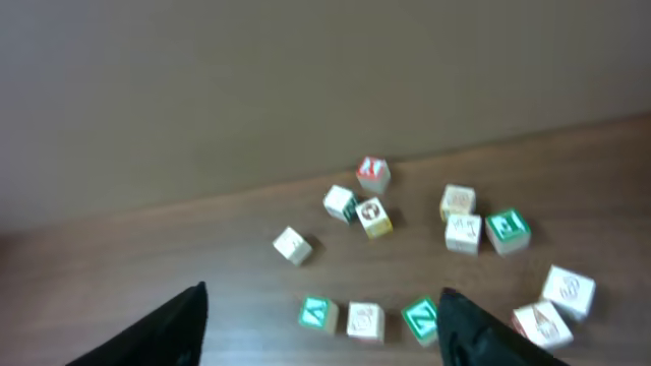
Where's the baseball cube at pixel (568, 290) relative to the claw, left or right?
Right, judging by the image.
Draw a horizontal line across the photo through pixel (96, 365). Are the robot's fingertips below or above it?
The robot's fingertips appear above pixel (96, 365) in the photo.
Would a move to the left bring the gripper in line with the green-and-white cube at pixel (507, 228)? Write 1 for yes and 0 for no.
0
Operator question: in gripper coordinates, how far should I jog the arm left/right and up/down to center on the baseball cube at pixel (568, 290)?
The sideways and vertical offset from the gripper's axis to the baseball cube at pixel (568, 290) is 20.3 cm right and 12.3 cm down.
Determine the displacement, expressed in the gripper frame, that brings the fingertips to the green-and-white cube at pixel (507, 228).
Shift 17.6 cm right, 9.9 cm down and 19.7 cm forward.
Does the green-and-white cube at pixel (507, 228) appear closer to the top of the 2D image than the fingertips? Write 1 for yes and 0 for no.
1.
